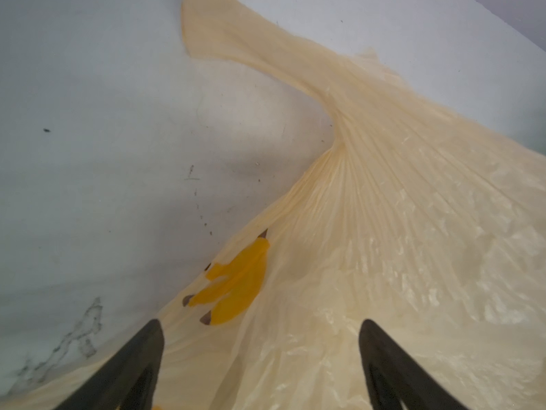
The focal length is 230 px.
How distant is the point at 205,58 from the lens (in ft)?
0.516

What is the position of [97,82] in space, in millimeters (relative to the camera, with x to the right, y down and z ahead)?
(-105, -68, 134)

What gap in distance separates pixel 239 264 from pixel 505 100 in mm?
328

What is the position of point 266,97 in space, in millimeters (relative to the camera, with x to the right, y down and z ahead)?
(-5, -72, 166)

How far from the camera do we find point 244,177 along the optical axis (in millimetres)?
153

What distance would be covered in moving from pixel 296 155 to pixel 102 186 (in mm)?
122

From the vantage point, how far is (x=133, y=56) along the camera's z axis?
14.3 cm

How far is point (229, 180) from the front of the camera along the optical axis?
14.9 cm

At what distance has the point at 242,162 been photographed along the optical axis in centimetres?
15.4

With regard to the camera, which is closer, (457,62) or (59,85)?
(59,85)

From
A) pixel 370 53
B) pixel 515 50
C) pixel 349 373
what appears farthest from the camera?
pixel 515 50

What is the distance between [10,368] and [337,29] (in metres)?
0.292

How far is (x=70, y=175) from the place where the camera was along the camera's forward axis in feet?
0.401

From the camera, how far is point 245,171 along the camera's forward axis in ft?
0.503

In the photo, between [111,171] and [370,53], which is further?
[370,53]

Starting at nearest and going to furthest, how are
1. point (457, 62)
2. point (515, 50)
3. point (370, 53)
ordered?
point (370, 53)
point (457, 62)
point (515, 50)

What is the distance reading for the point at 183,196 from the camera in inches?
5.48

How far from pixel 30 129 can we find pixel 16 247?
5.9 cm

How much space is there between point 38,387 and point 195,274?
0.082m

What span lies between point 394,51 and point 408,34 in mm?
31

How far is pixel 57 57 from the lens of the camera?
129 millimetres

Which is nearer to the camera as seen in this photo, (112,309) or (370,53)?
(112,309)

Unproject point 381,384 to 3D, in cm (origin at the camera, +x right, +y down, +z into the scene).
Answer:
(3.8, 5.9, 8.4)
